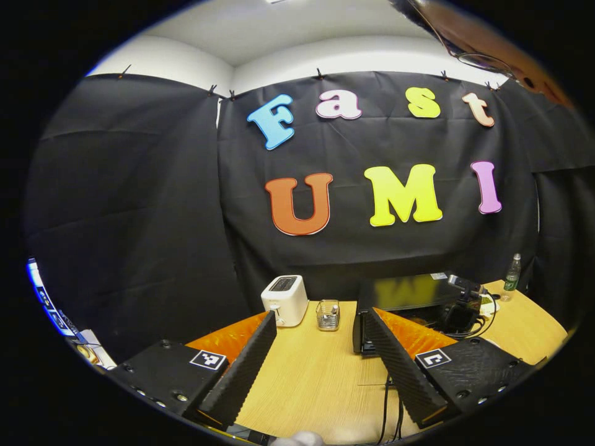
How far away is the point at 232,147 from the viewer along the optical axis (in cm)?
91.9

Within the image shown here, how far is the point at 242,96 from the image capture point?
3.122 ft

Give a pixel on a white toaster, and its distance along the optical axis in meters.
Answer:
[284, 300], 0.588 meters

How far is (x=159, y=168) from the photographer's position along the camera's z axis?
61.8 cm

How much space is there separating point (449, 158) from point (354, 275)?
0.772 meters

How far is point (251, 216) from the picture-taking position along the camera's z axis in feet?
2.973

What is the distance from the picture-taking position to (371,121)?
790 millimetres

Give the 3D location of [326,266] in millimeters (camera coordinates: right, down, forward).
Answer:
(124, 211, 827)

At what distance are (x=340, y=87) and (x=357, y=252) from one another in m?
0.989

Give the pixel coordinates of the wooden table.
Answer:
(313,384)

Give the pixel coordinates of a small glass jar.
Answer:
(328, 314)

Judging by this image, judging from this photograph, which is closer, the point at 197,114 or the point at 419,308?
the point at 419,308

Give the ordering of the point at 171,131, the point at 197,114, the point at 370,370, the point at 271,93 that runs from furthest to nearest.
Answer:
the point at 271,93, the point at 197,114, the point at 171,131, the point at 370,370

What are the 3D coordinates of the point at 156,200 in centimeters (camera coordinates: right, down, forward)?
(-54.4, -9.8, 61.1)

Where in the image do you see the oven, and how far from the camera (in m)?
[400, 292], 0.454 m

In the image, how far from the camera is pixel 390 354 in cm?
7.9

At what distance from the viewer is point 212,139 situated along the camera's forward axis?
2.796 ft

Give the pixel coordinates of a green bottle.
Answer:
(512,272)

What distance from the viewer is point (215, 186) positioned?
86.0 cm

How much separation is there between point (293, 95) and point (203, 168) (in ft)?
2.172

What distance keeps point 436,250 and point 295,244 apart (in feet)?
2.072
